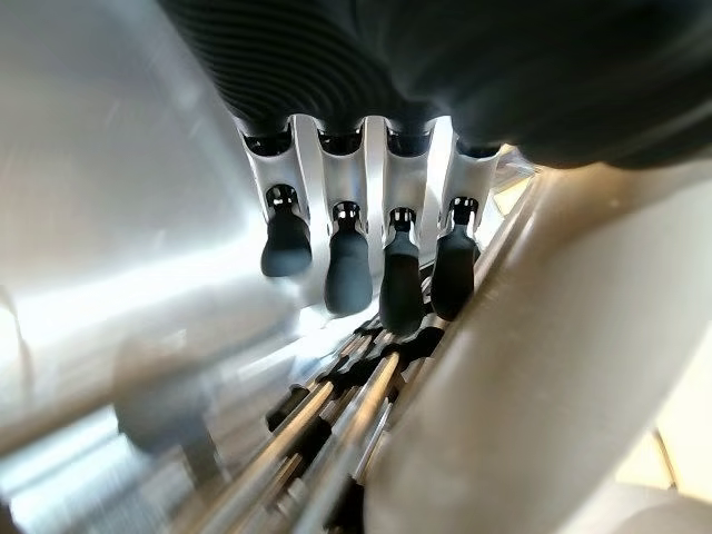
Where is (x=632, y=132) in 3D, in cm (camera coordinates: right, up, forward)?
(4.4, 2.6, 5.8)

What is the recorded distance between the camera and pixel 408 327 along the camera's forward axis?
139mm

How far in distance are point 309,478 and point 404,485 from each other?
2.6cm

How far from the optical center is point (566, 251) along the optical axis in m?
0.080

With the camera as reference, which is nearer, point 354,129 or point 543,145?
point 543,145

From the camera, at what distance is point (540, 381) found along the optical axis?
7.7cm

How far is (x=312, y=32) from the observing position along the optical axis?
62 mm

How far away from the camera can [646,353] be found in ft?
0.239

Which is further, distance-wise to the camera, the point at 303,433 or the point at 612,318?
the point at 303,433

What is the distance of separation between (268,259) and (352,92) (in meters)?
0.065

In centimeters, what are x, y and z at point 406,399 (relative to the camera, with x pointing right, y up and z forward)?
(1.3, -3.4, 10.4)

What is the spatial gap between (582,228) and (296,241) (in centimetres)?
8.7

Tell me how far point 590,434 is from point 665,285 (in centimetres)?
3.5

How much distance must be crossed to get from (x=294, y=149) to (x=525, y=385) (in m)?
0.099

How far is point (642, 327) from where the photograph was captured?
73 millimetres

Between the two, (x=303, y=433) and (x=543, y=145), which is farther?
(x=303, y=433)

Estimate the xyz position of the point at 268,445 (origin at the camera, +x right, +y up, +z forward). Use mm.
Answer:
(-29, -48, 106)

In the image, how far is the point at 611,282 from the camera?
0.243 ft

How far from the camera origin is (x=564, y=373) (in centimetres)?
7.6

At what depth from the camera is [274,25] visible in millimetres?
62
